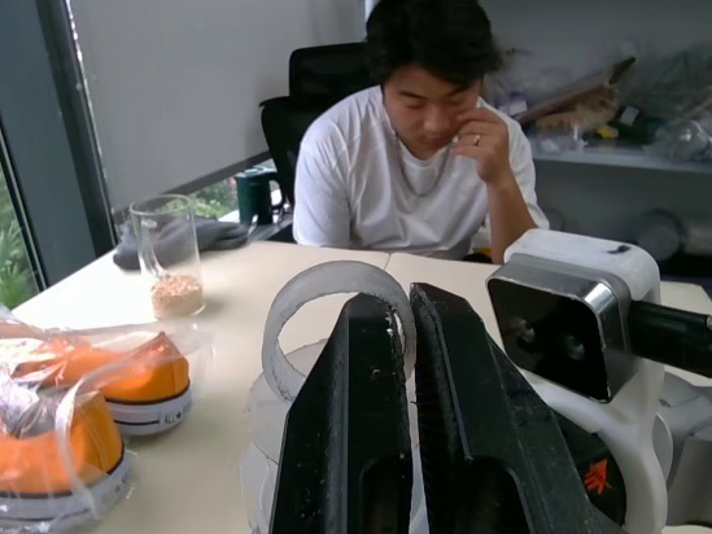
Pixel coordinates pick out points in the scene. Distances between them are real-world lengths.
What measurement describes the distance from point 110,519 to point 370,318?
1.135 feet

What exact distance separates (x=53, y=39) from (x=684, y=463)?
1.073 m

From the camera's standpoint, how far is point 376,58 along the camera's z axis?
811mm

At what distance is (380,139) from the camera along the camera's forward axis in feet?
3.048

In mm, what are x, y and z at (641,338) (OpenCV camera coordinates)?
(81, 20, 145)

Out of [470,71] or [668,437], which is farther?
[470,71]

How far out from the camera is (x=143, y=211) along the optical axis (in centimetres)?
54.9

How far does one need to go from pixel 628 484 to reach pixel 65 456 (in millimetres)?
315

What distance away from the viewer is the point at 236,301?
0.598m

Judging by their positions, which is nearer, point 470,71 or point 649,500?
point 649,500

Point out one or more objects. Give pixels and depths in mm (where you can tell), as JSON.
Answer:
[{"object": "white shirt", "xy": [416, 170], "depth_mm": 953}, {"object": "round plunger cap", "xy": [323, 325]}]

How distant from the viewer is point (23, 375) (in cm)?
35.2

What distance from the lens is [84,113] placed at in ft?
3.141

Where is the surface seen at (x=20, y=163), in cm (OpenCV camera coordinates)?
(-67.8, -20.9, 101.3)

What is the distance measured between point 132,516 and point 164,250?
285 mm

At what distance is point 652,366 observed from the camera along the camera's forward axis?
0.156 metres

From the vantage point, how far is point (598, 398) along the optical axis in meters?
0.157

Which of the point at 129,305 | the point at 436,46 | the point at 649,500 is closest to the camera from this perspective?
the point at 649,500
